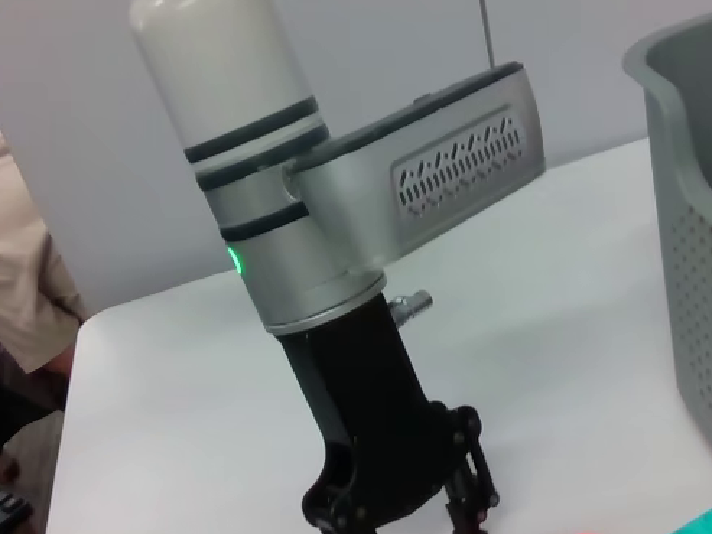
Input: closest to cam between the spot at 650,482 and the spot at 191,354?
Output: The spot at 650,482.
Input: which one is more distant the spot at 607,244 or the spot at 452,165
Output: The spot at 607,244.
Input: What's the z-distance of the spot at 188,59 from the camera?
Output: Roughly 31.5 cm.
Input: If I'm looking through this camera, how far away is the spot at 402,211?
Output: Roughly 31.7 cm.
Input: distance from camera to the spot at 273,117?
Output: Roughly 32.3 cm.
